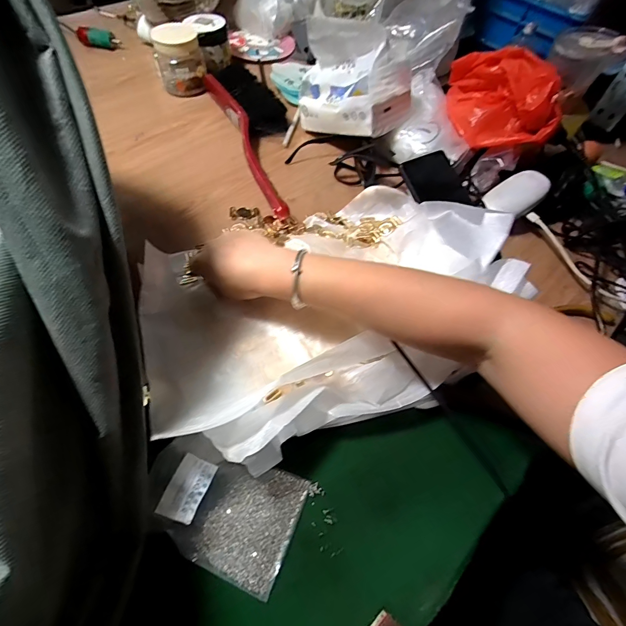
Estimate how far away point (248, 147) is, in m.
0.554
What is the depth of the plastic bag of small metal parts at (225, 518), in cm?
29.9
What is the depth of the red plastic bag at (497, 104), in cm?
50.5
